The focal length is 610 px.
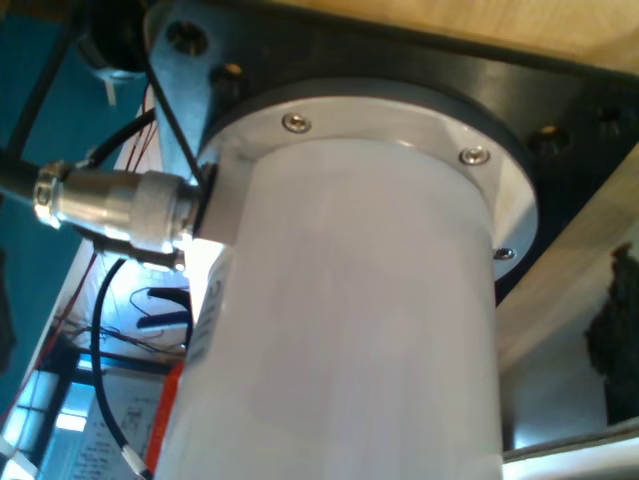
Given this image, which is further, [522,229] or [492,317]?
[522,229]

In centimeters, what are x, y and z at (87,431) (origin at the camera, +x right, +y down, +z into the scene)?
(-97.9, 79.7, 261.3)

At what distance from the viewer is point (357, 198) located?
0.172 metres

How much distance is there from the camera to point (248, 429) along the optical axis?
140 mm

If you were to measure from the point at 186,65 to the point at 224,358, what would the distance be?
0.089m

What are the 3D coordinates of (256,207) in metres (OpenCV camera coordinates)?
(-0.018, -0.011, 0.182)

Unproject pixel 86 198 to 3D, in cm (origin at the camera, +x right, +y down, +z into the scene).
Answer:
(-7.1, -1.4, 18.9)

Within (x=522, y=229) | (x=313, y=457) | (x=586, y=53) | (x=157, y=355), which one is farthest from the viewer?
(x=157, y=355)

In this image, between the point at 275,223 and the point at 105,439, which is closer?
the point at 275,223

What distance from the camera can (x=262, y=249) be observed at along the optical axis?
170mm

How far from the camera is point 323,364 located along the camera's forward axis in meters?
0.145

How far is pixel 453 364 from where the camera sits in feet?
0.507

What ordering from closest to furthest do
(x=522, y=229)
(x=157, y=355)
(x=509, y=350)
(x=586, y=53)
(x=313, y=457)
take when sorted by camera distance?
(x=313, y=457)
(x=586, y=53)
(x=522, y=229)
(x=509, y=350)
(x=157, y=355)

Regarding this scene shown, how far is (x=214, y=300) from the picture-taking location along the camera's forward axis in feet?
0.567

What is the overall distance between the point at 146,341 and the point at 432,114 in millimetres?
2420

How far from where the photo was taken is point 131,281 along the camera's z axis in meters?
2.054

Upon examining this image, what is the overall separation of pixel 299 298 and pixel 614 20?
0.356 ft

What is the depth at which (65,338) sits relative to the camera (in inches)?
101.91

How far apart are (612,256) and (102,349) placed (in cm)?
257.4

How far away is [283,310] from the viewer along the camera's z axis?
155mm

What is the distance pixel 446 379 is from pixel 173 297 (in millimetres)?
2050

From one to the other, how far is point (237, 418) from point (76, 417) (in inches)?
110.14
